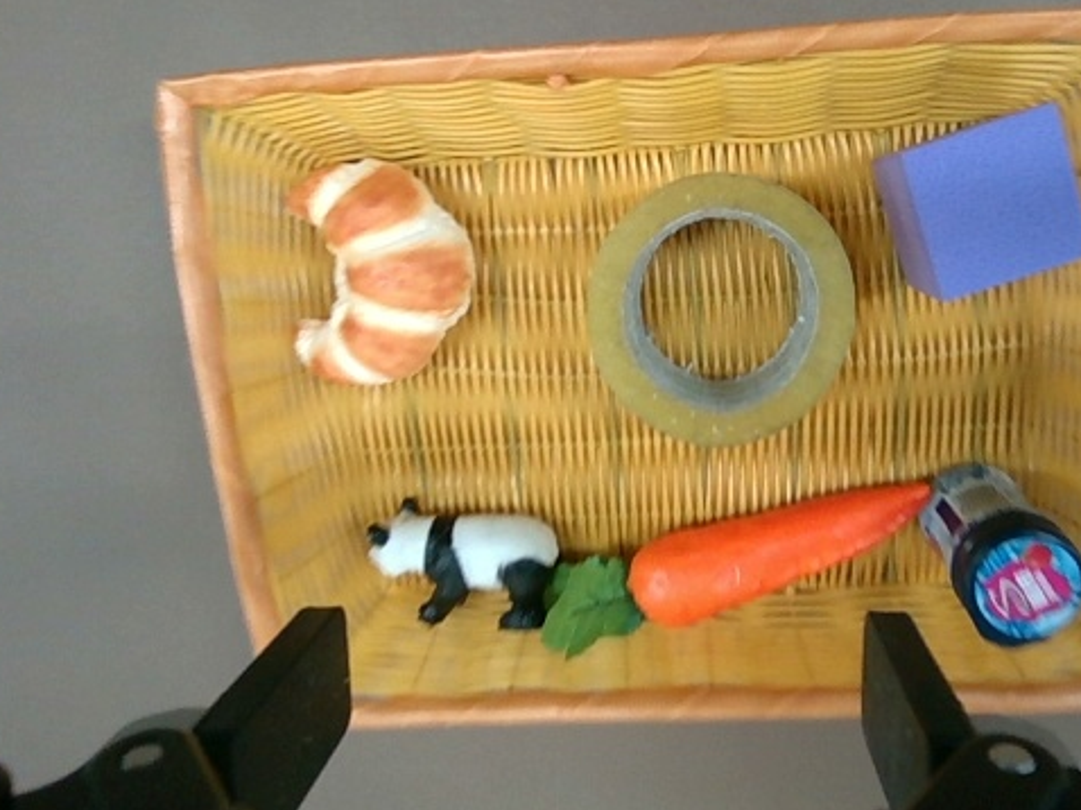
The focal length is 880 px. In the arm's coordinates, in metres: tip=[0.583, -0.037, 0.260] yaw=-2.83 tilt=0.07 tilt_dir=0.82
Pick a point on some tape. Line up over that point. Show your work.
Tape: pixel (702, 410)
Spot straight below the gripper: (664, 420)
Gap right in the picture ~ 0.016 m
Gap up in the picture ~ 0.004 m
Picture right, in the arm's axes = (cos(yaw), sin(yaw)) = (cos(-2.83), sin(-2.83)) = (-0.952, -0.307)
Picture up, in the arm's axes = (-sin(yaw), cos(yaw)) = (0.307, -0.952)
Move = gap right * picture right + gap up * picture up = 0.016 * (-0.952, -0.307) + 0.004 * (0.307, -0.952) = (-0.014, -0.009) m
Goal = tip + move = (0.583, -0.037) + (-0.014, -0.009) = (0.569, -0.046) m
Length of the move = sqrt((-0.014)**2 + (-0.009)**2) = 0.017 m
Lined up before moving (within 0.02 m)? 0.017 < 0.02, so yes
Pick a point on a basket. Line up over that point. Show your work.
Basket: pixel (1048, 376)
Spot straight below the gripper: (664, 420)
Gap right in the picture ~ 0.174 m
Gap up in the picture ~ 0.010 m
Picture right, in the arm's axes = (cos(yaw), sin(yaw)) = (cos(-2.83), sin(-2.83)) = (-0.952, -0.307)
Picture up, in the arm's axes = (-sin(yaw), cos(yaw)) = (0.307, -0.952)
Move = gap right * picture right + gap up * picture up = 0.174 * (-0.952, -0.307) + 0.010 * (0.307, -0.952) = (-0.163, -0.063) m
Goal = tip + move = (0.583, -0.037) + (-0.163, -0.063) = (0.420, -0.100) m
Length of the move = sqrt((-0.163)**2 + (-0.063)**2) = 0.175 m
Lined up before moving (within 0.02 m)? 0.175 >= 0.02, so no
